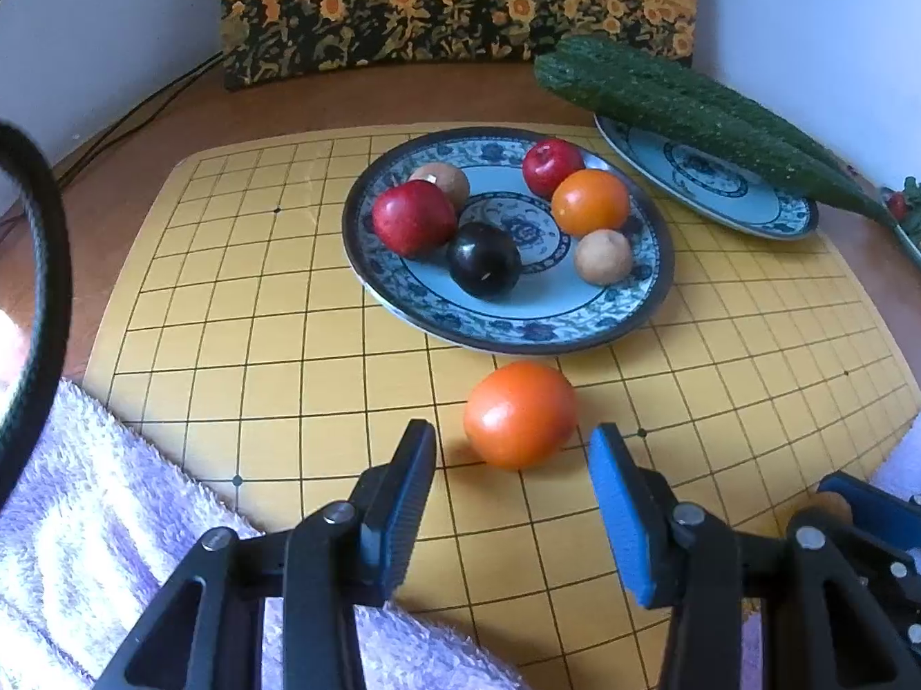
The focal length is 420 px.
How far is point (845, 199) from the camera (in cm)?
22.5
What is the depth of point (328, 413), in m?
0.132
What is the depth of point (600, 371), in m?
0.158
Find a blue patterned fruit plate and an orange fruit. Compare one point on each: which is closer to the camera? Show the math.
Blue patterned fruit plate: pixel (705, 183), depth: about 24.8 cm
Orange fruit: pixel (521, 411), depth: about 11.3 cm
Comparison: 11.3 < 24.8
Answer: orange fruit
